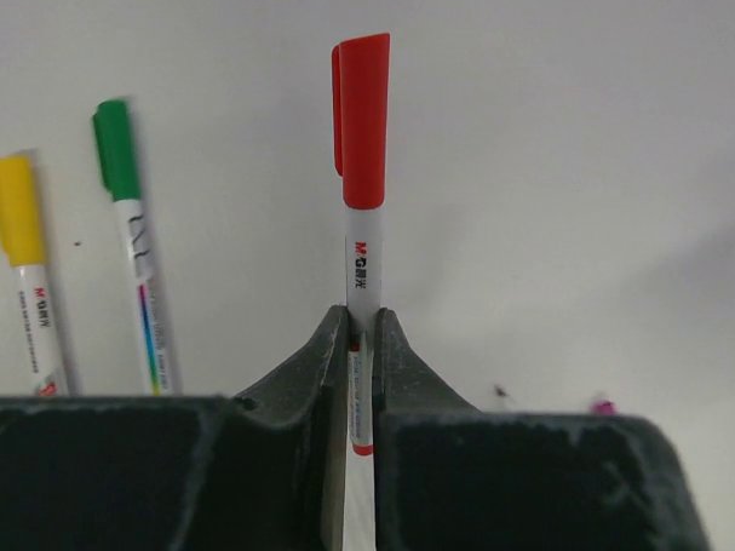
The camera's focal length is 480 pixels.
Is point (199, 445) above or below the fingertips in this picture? below
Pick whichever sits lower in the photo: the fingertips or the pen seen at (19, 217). the fingertips
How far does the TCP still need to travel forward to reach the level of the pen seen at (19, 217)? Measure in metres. 0.045
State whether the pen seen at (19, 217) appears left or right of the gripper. left
